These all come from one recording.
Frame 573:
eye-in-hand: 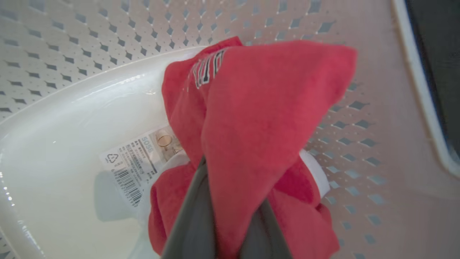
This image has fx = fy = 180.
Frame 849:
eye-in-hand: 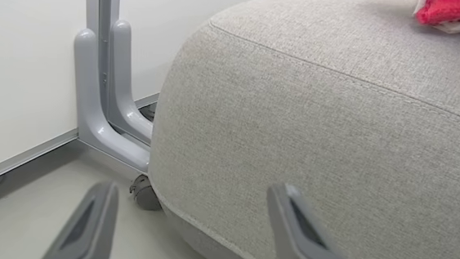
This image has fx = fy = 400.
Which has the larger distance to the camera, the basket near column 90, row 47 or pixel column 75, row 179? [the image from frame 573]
That's pixel column 75, row 179.
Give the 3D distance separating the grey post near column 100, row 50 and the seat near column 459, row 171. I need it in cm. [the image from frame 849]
Best guess: 54.2 cm.
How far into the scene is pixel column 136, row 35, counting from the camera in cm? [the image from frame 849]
70.1 cm.
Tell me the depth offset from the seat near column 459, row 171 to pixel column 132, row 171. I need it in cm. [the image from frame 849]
Pixel column 132, row 171 sits 42.3 cm further back.
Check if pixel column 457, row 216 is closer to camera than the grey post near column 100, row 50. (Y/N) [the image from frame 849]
Y
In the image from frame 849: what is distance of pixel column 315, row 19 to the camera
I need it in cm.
It's roughly 39.6 cm from the lens.
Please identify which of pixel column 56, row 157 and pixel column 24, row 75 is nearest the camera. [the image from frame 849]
Pixel column 24, row 75 is nearer the lens.
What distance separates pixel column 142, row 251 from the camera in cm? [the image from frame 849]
It's roughly 55.6 cm from the lens.
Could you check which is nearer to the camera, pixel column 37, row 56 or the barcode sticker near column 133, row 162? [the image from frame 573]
The nearer one is pixel column 37, row 56.
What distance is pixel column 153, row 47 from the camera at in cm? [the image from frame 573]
I'd say 14.2 cm.
